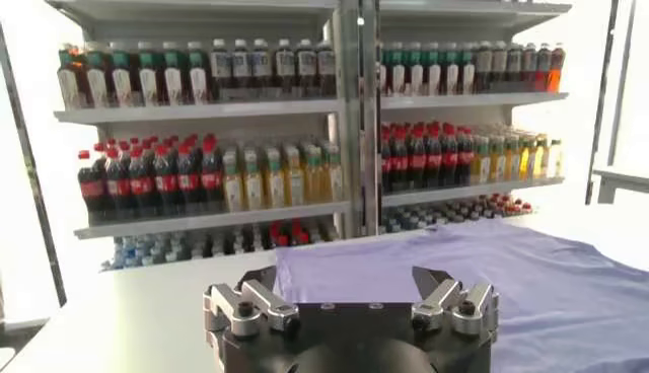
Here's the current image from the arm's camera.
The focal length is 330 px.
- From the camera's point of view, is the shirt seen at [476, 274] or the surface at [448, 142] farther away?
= surface at [448, 142]
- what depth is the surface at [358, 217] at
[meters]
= 1.18
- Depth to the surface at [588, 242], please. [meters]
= 0.65
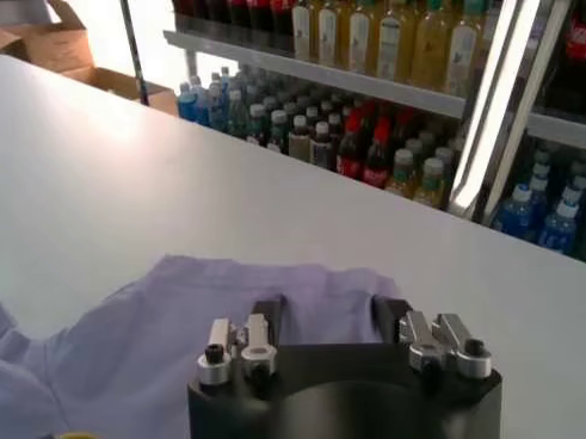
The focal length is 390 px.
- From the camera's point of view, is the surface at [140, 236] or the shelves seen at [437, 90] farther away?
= shelves seen at [437, 90]
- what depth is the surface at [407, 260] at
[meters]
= 0.25
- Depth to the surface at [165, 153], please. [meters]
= 0.38
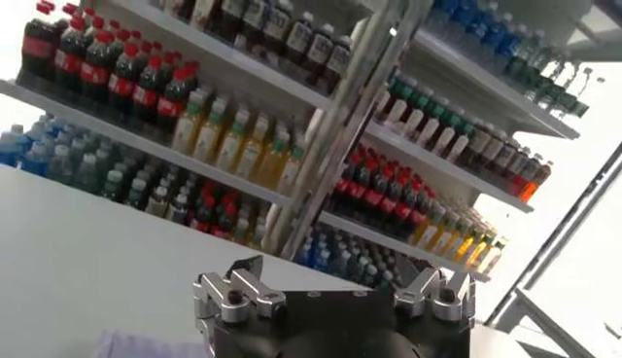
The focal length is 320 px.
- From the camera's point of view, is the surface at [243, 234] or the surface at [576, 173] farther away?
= surface at [576, 173]
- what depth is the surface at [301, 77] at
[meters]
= 1.03
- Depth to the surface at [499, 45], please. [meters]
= 1.14
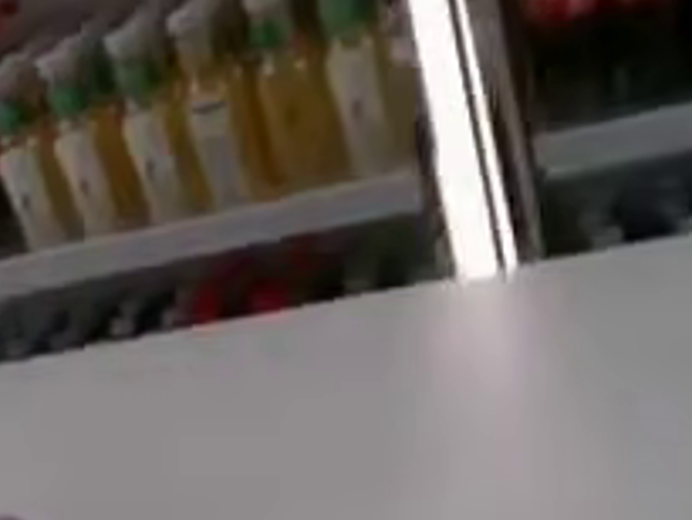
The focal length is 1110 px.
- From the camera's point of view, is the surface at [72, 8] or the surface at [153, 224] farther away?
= surface at [72, 8]
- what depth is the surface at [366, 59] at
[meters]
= 1.04
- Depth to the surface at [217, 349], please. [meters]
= 0.55
